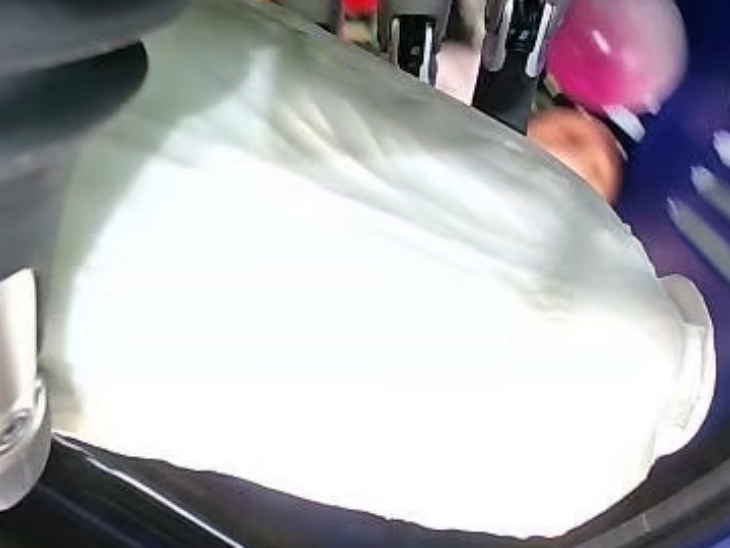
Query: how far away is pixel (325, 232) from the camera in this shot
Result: 83 mm.
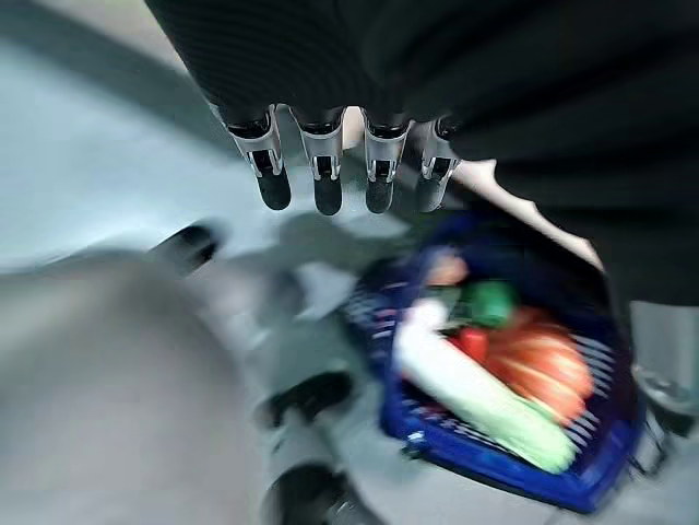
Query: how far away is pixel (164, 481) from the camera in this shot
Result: 114 mm.
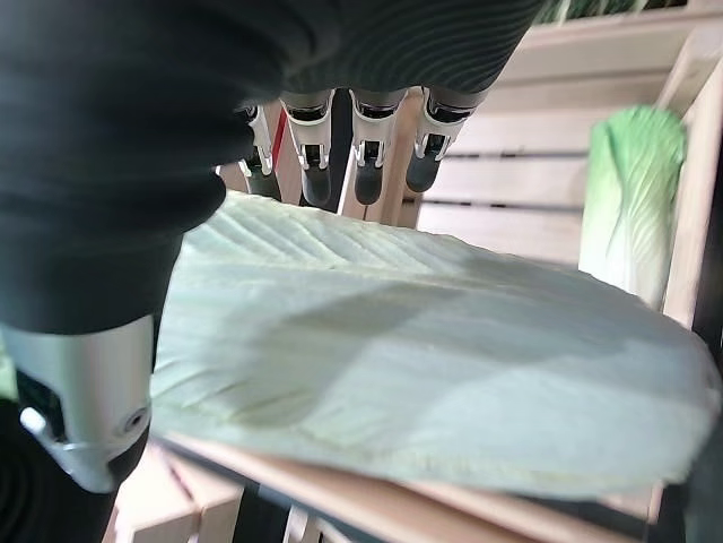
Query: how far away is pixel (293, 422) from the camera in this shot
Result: 124 mm.
